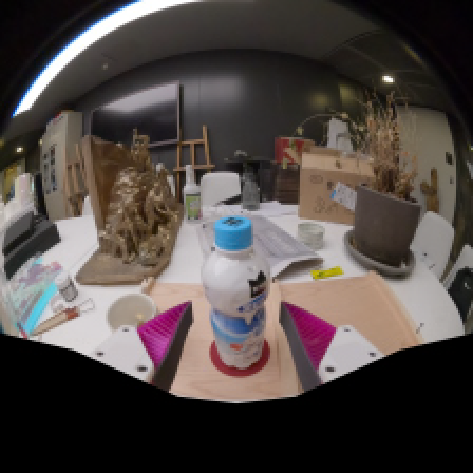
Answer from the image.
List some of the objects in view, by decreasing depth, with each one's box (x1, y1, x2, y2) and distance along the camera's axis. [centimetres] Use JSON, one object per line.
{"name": "small white bottle", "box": [184, 165, 203, 222], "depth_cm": 66.8}
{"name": "cardboard box", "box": [298, 150, 374, 224], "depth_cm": 64.9}
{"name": "white ceramic cup", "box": [298, 222, 325, 249], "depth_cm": 49.8}
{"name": "bronze sculpture", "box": [76, 129, 184, 283], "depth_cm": 43.6}
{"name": "yellow packet", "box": [310, 266, 344, 279], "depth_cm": 40.1}
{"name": "wooden board", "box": [281, 272, 422, 355], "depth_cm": 29.7}
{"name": "white ceramic cup", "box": [108, 294, 156, 329], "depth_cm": 26.1}
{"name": "red round coaster", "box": [209, 340, 270, 376], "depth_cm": 23.2}
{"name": "wooden board", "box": [150, 283, 302, 401], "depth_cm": 19.7}
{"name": "white bottle with blue cap", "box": [201, 215, 270, 370], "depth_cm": 13.7}

